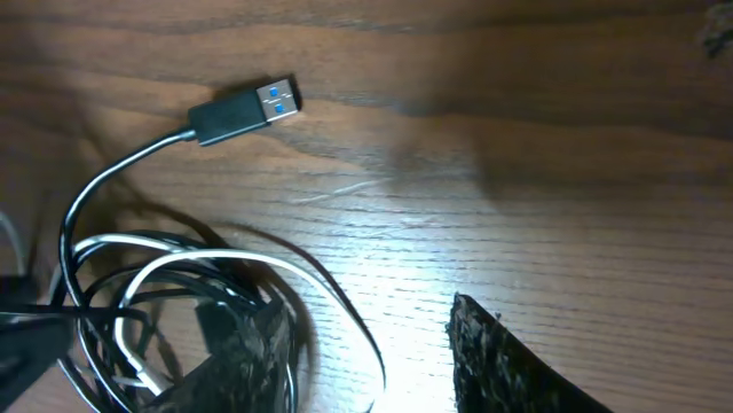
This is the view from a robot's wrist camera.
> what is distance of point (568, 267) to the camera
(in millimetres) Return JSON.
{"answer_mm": 128}
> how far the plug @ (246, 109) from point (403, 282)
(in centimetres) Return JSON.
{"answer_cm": 8.9}
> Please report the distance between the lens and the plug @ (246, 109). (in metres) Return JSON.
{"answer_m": 0.139}
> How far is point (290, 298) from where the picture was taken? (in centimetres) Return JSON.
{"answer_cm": 16.2}
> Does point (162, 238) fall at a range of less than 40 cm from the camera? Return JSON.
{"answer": true}
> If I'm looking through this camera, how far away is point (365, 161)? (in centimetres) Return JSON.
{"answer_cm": 13.7}
